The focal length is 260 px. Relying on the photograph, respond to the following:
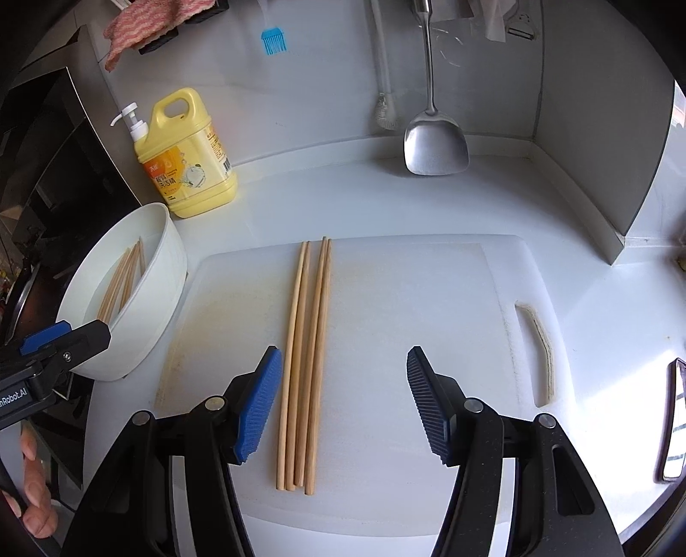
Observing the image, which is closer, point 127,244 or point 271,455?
point 271,455

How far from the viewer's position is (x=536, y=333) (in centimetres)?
18.6

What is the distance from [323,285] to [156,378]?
0.714 ft

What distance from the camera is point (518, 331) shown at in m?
0.19

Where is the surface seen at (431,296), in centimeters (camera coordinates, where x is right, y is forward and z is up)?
(7.6, 22.3, -0.3)

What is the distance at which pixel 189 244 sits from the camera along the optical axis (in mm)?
357

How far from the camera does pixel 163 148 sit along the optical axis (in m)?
0.28

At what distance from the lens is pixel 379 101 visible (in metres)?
0.33

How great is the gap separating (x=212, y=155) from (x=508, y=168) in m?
0.47

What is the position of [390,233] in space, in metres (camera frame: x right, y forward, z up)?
(0.052, 0.288, 0.066)

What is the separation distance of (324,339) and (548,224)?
1.038 feet

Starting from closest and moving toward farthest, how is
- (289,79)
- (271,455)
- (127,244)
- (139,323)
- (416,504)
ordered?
(416,504)
(271,455)
(139,323)
(289,79)
(127,244)

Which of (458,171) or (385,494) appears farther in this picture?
(458,171)

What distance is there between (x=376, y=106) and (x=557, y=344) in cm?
39.9

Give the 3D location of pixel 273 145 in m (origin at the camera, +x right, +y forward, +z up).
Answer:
(-0.122, 0.391, 0.252)

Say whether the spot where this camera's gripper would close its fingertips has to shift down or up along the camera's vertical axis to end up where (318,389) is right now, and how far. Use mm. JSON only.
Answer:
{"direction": "down", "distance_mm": 36}

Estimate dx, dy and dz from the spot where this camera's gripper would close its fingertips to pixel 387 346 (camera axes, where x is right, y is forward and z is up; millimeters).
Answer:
(33, 75, -6)

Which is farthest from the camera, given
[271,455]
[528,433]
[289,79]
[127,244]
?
[127,244]

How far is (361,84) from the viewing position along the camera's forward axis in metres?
0.31

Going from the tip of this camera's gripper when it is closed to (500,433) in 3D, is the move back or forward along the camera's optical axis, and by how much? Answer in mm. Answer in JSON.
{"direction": "back", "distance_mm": 71}

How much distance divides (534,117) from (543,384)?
0.45 m

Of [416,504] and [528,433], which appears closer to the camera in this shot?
[528,433]

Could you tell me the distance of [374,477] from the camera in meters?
0.15

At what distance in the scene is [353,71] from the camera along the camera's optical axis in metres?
0.29

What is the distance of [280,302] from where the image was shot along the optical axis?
246 millimetres

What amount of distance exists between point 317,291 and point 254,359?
0.08 metres

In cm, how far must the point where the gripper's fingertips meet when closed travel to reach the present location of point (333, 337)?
8.7
